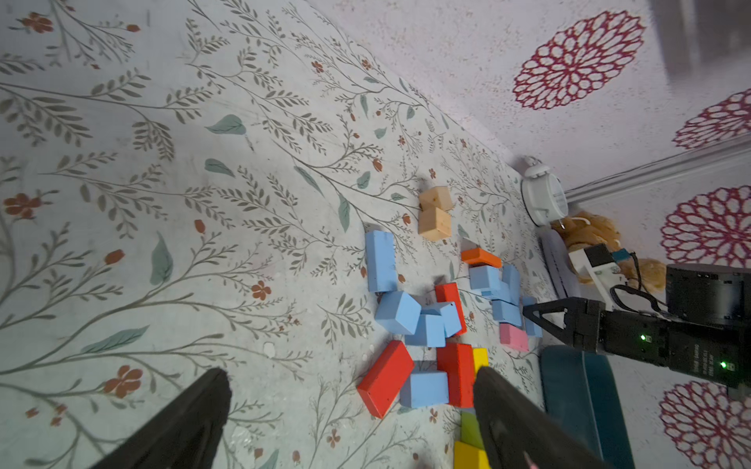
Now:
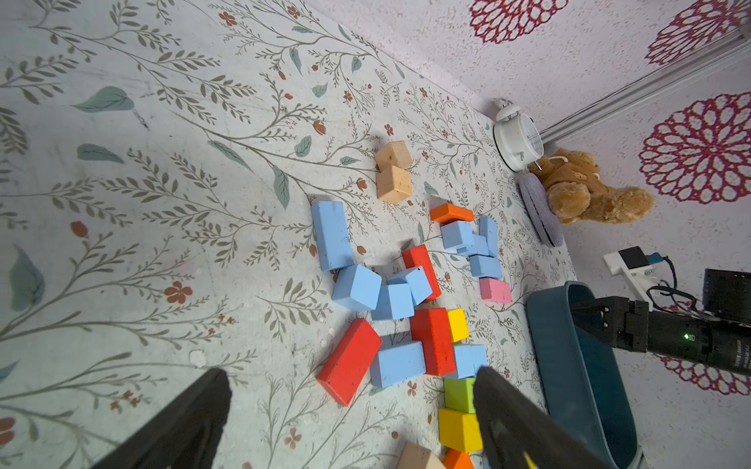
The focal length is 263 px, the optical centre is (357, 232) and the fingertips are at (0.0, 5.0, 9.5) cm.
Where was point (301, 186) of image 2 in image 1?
[359, 214]
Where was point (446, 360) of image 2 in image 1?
[468, 394]
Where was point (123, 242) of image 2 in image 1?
[228, 241]
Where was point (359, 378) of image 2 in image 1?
[393, 395]
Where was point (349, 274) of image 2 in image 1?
[393, 298]
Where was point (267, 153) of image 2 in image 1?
[336, 182]
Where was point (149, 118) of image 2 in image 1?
[255, 143]
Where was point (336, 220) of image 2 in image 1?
[386, 248]
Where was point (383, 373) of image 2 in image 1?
[413, 395]
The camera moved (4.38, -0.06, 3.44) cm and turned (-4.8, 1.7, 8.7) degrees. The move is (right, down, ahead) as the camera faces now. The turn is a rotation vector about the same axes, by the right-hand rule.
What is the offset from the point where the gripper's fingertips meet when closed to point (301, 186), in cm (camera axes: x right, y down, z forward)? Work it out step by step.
In image 1: (359, 214)
Lens distortion: small
Corrected for the turn = (359, 214) rotated by (4.8, -1.7, -8.7) degrees = (347, 192)
Disparity in x = 347 - 301 = 46 px
Pixels from centre = 347 - 357 = -10 px
Depth = (focal length * move right - pixels from centre * move ahead) / disparity = (263 * 4.38 - (-10) * 3.44) / 46 = (1151.94 - (-34.4)) / 46 = 1186.34 / 46 = 25.8 cm
Right of the camera ≈ -5.4 cm
Down from the camera ≈ -4.2 cm
From the fingertips = (right, down, depth) - fingertips = (-5.4, -4.2, 25.8) - (0.0, 5.0, 9.5) = (-5.4, -9.2, 16.3) cm
Would closing now pinch that exact spot? no
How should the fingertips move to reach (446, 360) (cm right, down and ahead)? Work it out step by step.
In image 1: (468, 394)
Lens distortion: small
Corrected for the turn = (468, 394) rotated by (4.8, -1.7, -8.7) degrees = (475, 347)
Disparity in x = 475 - 446 = 29 px
Pixels from centre = 475 - 357 = 118 px
Depth = (focal length * move right - pixels from centre * move ahead) / disparity = (263 * 4.38 - 118 * 3.44) / 29 = (1151.94 - 405.92) / 29 = 746.02 / 29 = 25.7 cm
Right of the camera ≈ 8.8 cm
Down from the camera ≈ 11.8 cm
From the fingertips = (right, down, depth) - fingertips = (8.8, 11.8, 25.7) - (0.0, 5.0, 9.5) = (8.8, 6.8, 16.2) cm
Would closing now pinch that exact spot? no
